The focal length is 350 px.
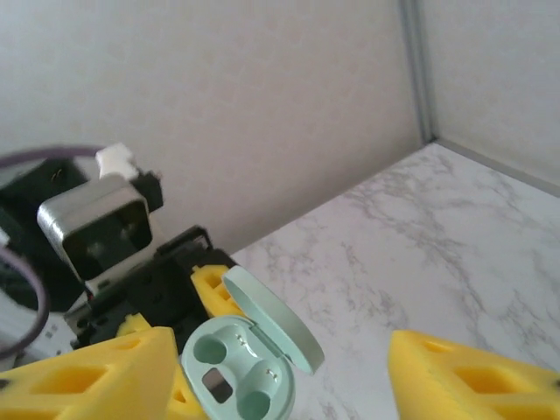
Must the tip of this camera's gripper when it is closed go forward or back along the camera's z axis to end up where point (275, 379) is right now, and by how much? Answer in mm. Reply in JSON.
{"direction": "forward", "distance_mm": 59}

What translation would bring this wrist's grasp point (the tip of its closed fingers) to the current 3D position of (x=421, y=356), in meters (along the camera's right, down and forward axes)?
(0.030, -0.005, -0.020)

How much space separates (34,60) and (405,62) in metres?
0.71

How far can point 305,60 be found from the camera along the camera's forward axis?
2.251ft

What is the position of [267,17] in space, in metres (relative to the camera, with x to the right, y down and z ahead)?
(-0.023, -0.355, 0.623)

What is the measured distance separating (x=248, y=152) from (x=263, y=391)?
62.8 centimetres

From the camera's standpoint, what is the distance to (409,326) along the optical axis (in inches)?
19.47

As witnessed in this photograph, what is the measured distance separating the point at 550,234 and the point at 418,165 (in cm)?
30.3

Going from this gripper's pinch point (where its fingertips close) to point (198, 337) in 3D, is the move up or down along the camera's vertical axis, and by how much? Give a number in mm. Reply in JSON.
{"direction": "down", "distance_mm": 25}

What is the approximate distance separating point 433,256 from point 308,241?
245mm

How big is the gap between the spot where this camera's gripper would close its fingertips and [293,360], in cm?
6.5

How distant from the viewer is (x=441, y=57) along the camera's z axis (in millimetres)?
702

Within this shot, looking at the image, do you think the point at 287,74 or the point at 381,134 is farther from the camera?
the point at 381,134

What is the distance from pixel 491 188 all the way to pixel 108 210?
0.67 metres

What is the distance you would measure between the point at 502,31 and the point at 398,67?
0.787ft

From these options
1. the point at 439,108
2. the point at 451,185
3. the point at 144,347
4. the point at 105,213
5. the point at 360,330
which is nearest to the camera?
the point at 144,347

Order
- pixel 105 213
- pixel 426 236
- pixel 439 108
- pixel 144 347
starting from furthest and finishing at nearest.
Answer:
pixel 439 108
pixel 426 236
pixel 105 213
pixel 144 347

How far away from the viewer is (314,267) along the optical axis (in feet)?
2.15

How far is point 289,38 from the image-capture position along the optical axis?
65.4cm

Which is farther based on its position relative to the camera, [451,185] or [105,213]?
[451,185]

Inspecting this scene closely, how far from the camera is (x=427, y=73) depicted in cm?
76.3

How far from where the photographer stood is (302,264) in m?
0.67

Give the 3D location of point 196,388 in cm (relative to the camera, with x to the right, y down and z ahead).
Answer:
(-3.7, 7.8, 15.2)

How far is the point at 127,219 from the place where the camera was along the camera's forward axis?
0.17 meters

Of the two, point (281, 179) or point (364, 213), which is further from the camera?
point (281, 179)

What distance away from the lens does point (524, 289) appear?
1.549ft

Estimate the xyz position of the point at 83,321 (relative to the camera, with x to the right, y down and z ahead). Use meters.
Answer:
(-0.108, 0.060, 0.189)
